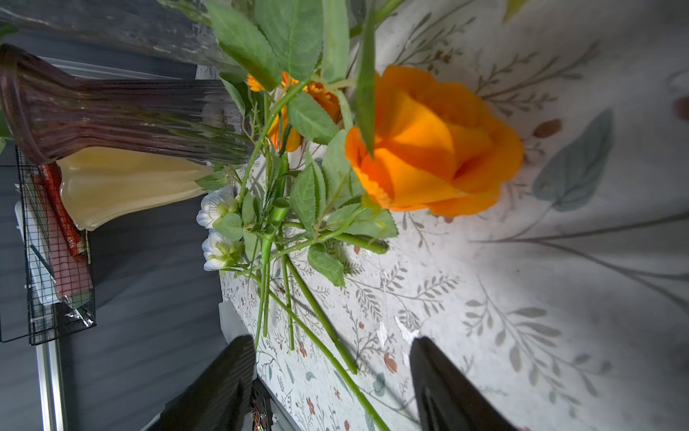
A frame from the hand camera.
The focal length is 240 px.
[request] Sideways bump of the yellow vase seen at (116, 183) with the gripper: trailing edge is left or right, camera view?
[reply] right
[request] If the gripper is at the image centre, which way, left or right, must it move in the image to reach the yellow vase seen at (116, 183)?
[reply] left
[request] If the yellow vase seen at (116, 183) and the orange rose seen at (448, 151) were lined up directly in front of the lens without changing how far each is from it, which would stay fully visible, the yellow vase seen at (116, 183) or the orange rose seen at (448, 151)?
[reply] the orange rose
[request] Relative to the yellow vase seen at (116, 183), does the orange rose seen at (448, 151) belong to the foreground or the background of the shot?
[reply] the foreground
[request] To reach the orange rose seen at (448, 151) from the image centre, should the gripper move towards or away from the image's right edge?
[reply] towards
